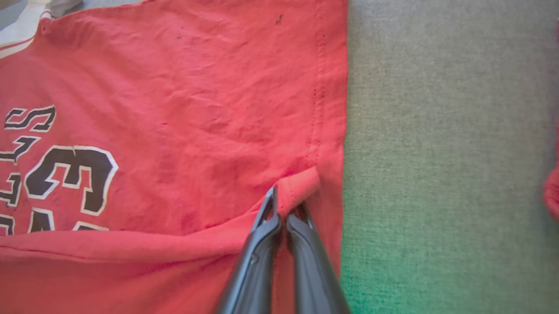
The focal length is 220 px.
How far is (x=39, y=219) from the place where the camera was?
0.447 ft

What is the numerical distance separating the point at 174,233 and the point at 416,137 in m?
0.136

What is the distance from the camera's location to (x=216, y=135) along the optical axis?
0.125m

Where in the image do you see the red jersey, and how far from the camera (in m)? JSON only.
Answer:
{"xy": [196, 87], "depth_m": 0.138}

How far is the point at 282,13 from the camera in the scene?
0.468 feet

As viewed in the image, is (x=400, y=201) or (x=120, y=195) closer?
(x=400, y=201)

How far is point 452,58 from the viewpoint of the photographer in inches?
4.53

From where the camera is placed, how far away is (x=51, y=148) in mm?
152

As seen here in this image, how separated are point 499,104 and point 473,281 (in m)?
0.088

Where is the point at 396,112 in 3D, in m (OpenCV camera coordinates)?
(0.062, -0.033, 0.114)

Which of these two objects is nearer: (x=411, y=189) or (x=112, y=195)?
(x=411, y=189)

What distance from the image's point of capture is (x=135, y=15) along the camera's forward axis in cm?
17.3

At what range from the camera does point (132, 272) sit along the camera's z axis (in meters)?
0.115

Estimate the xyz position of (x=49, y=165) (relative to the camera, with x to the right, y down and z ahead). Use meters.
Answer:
(-0.167, -0.007, 0.149)

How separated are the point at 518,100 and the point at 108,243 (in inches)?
8.86

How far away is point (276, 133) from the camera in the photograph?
0.119m

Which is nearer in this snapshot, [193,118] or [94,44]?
[193,118]

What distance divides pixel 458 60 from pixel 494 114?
0.116ft
